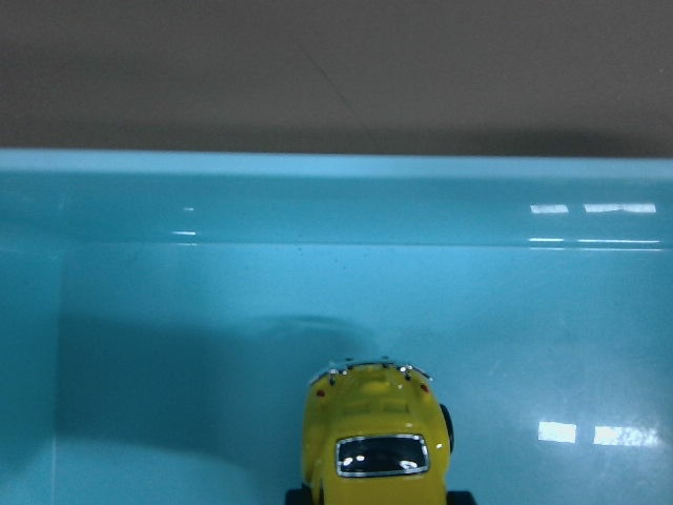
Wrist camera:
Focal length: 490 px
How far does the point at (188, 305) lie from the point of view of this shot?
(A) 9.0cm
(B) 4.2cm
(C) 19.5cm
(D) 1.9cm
(C)
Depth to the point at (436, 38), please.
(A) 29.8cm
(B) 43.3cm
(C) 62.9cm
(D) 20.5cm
(D)
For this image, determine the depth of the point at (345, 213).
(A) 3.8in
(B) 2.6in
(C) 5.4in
(C)
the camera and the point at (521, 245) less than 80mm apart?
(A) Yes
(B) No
(B)
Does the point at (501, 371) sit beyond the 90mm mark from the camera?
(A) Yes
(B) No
(A)
